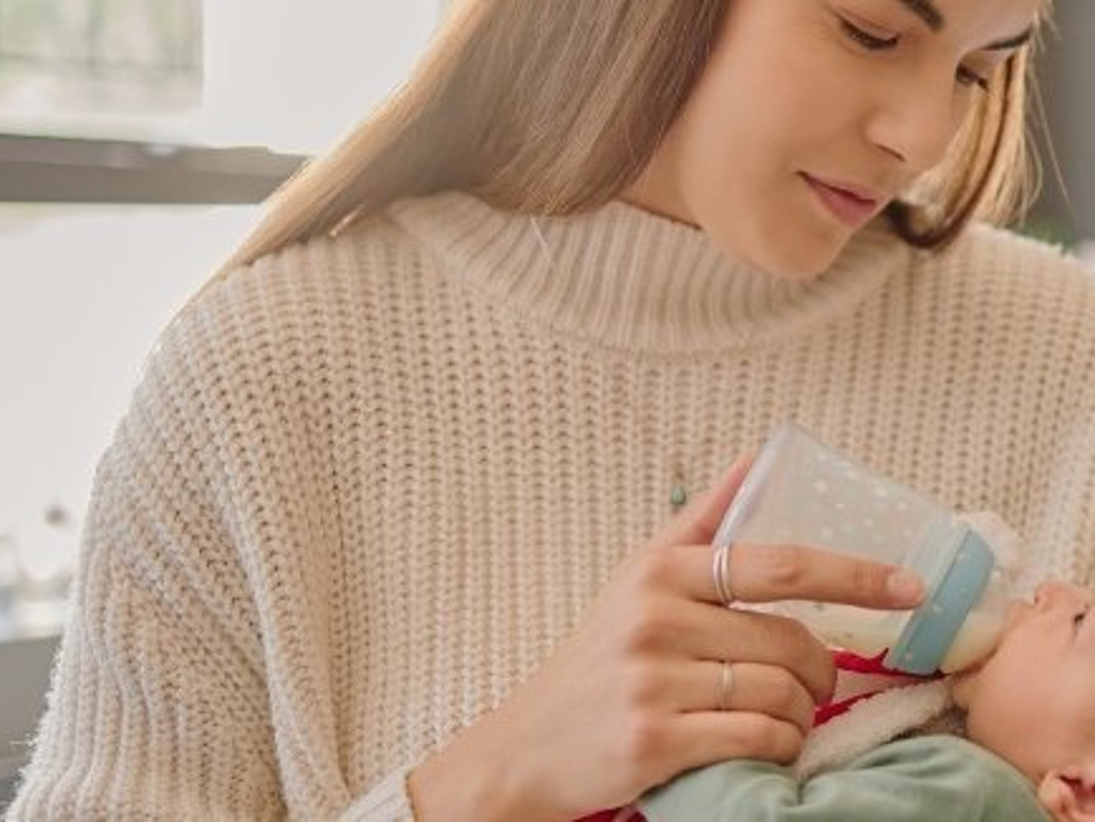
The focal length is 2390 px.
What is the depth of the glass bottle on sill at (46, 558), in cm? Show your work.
Opposite edges: (57, 499), (48, 631)
True span ≈ 15.9 cm
Apparent span = √((57 − 48)² + (631 − 499)²) = 132 px
Depth = focal length × true span ÷ apparent span = 2390 × 15.9 ÷ 132 = 287.9 cm
